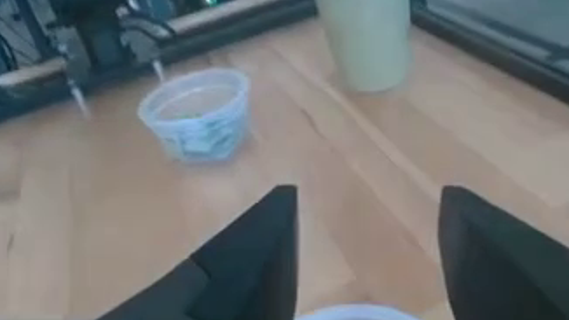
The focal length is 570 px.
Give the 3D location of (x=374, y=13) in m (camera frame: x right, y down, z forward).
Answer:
(0.082, -0.134, 0.509)

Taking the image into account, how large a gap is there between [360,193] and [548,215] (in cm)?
13.6

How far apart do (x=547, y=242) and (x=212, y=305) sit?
0.047 m

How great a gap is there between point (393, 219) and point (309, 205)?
0.069 meters

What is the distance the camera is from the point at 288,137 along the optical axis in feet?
1.767

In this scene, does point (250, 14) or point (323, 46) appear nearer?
point (323, 46)

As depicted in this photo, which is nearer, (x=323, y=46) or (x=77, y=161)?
(x=77, y=161)

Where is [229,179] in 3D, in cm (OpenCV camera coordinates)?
(-4.7, 1.6, 50.1)

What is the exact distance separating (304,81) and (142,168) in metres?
0.200

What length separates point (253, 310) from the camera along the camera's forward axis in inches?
2.56

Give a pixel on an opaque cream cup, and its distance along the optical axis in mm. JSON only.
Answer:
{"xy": [365, 21], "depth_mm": 511}

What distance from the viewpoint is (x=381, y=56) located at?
0.540m

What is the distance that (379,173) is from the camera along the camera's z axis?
1.501ft

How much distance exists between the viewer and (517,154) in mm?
435

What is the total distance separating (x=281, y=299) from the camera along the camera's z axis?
0.084 m

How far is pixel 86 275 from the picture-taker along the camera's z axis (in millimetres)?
436

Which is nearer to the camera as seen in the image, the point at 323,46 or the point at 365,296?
the point at 365,296

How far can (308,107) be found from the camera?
22.67 inches
